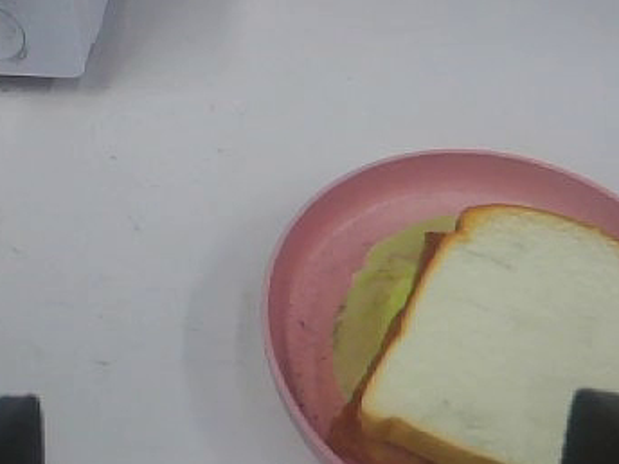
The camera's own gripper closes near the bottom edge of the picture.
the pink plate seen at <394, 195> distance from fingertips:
347 mm
